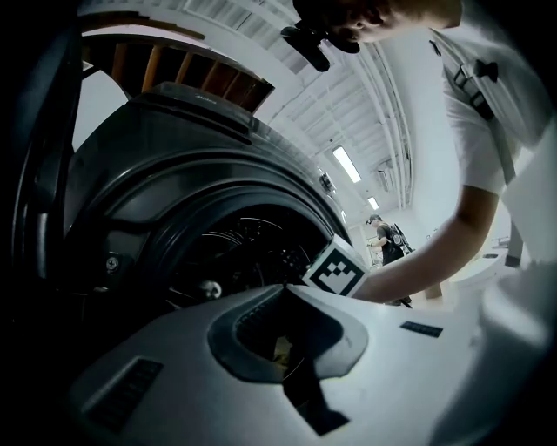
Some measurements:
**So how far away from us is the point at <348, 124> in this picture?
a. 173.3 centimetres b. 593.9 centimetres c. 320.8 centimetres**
a.

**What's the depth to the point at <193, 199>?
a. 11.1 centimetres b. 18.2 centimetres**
a.

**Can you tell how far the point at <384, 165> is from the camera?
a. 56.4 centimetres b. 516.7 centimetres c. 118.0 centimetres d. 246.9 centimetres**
d.

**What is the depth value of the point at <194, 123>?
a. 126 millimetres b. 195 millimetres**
a.

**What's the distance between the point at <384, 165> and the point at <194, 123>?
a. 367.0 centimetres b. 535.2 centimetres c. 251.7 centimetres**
a.

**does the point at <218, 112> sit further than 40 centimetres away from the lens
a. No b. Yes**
a.

